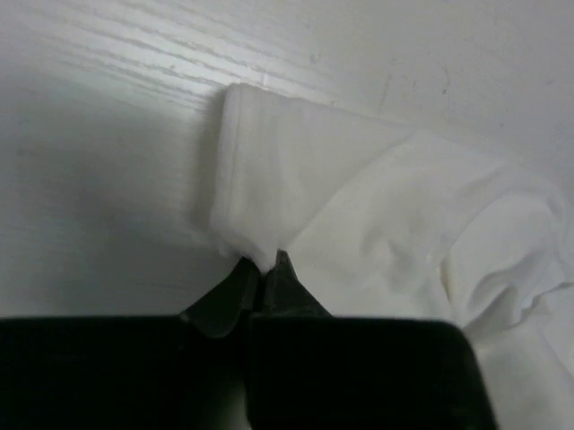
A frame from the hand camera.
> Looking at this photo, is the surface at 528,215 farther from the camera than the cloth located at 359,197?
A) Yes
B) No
A) Yes
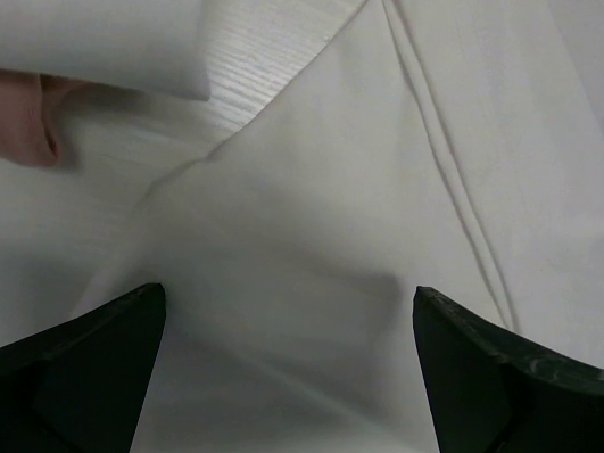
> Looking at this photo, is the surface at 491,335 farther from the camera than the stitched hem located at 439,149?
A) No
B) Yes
A) No
